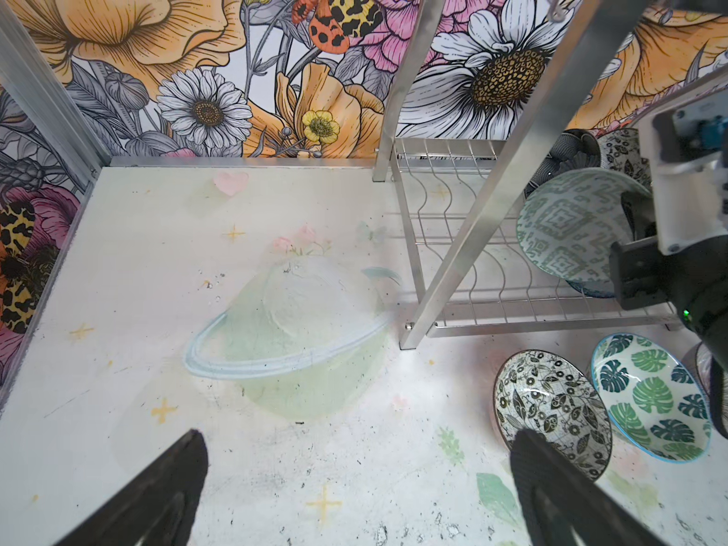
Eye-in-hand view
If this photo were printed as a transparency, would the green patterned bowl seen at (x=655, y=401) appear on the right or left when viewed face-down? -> left
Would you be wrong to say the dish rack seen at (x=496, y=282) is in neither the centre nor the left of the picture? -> no
